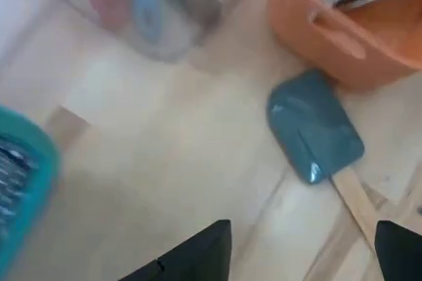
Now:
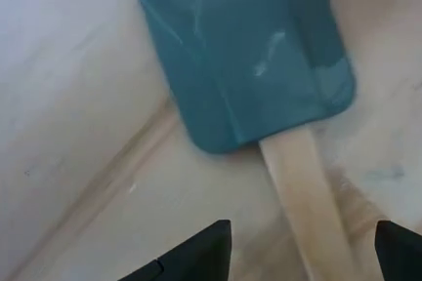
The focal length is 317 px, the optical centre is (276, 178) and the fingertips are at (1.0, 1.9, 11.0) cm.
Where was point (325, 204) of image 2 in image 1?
[362, 195]
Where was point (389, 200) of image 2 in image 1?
[386, 190]
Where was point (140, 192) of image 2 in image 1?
[286, 208]
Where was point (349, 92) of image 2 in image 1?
[362, 148]
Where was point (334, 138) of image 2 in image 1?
[359, 168]
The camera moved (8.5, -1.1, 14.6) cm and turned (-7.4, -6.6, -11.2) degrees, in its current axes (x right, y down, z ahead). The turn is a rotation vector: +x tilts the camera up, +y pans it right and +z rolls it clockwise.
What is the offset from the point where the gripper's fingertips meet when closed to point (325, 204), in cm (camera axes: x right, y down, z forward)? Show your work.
In image 1: (362, 195)
Lens distortion: small
Without the rotation = (362, 195) rotated by (7.4, 6.6, 11.2) degrees = (401, 175)
Disparity in x = 401 - 325 = 76 px
Pixels from centre = 401 - 276 = 125 px
Depth = (focal length · move right - pixels from centre · move ahead) / disparity = (317 · 8.5 - 125 · 14.6) / 76 = (2694.5 - 1825) / 76 = 869.5 / 76 = 11.4 cm
Right of the camera = (x - centre x) · depth / focal length = (325 - 276) · 11.4 / 317 = 1.8 cm
Down from the camera = (y - centre y) · depth / focal length = (204 - 178) · 11.4 / 317 = 0.9 cm
From the fingertips = (right, down, depth) - fingertips = (1.8, 0.9, 11.4) - (1.0, 1.9, 11.0) = (0.8, -1.0, 0.4) cm
Between the fingers? maybe
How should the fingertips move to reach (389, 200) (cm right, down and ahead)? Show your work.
In image 1: (386, 190)
Lens distortion: small
Without the rotation = (386, 190) rotated by (7.4, 6.6, 11.2) degrees = (428, 175)
Disparity in x = 428 - 389 = 39 px
Pixels from centre = 428 - 276 = 152 px
Depth = (focal length · move right - pixels from centre · move ahead) / disparity = (317 · 8.5 - 152 · 14.6) / 39 = (2694.5 - 2219.2) / 39 = 475.3 / 39 = 12.2 cm
Right of the camera = (x - centre x) · depth / focal length = (389 - 276) · 12.2 / 317 = 4.3 cm
Down from the camera = (y - centre y) · depth / focal length = (200 - 178) · 12.2 / 317 = 0.8 cm
From the fingertips = (right, down, depth) - fingertips = (4.3, 0.8, 12.2) - (1.0, 1.9, 11.0) = (3.3, -1.1, 1.2) cm
Between the fingers? maybe
